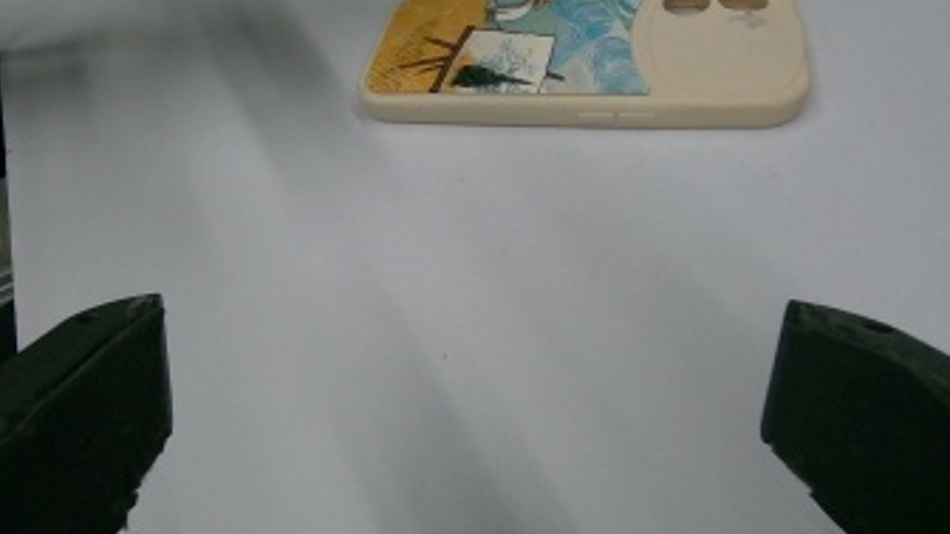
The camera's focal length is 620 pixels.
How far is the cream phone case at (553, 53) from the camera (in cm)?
23.6
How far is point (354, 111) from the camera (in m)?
0.27
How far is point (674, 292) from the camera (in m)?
0.18
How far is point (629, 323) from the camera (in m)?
0.18
